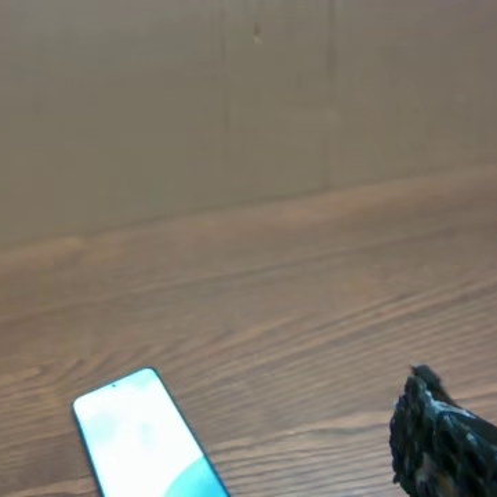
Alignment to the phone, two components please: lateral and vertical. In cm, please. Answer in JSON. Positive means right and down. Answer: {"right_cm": -3.4, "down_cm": 20.0}
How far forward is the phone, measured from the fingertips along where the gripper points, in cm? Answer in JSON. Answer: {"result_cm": 16.8}
